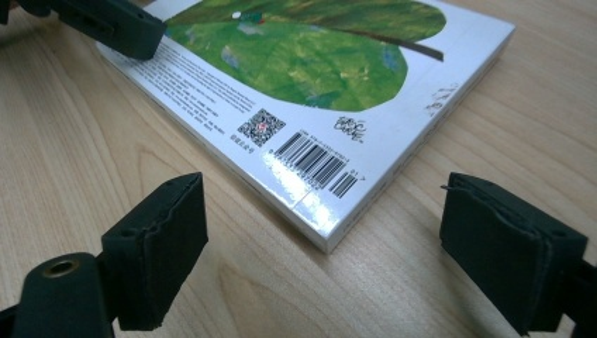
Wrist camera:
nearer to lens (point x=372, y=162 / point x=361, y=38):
point x=372, y=162
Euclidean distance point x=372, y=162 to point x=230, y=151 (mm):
53
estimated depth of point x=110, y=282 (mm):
60
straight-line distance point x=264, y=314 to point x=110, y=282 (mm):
54
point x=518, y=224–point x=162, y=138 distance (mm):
138
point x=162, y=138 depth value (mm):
143
